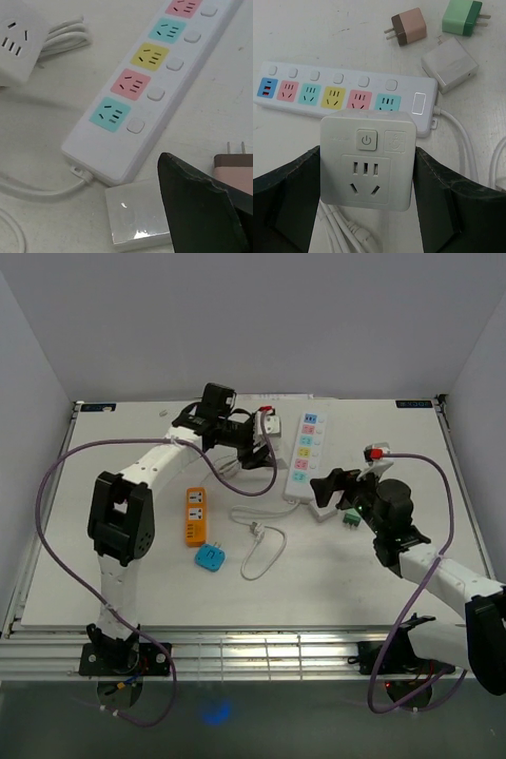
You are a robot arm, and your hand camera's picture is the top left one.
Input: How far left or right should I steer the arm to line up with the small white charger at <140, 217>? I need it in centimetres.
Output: Right by 5.5 centimetres.
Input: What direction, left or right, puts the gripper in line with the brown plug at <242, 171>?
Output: Right.
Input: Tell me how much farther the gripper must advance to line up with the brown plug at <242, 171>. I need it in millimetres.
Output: About 47 millimetres.
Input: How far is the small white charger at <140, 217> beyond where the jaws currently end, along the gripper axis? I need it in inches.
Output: About 0.8 inches.
